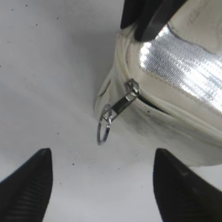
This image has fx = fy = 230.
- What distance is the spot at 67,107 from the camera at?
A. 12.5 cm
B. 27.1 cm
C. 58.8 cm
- B
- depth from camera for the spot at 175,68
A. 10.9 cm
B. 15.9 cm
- B
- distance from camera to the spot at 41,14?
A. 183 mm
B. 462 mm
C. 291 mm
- C
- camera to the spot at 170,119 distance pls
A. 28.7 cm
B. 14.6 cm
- B
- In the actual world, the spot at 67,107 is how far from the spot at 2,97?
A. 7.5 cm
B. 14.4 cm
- A
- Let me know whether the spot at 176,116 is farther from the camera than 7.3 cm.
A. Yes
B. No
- A
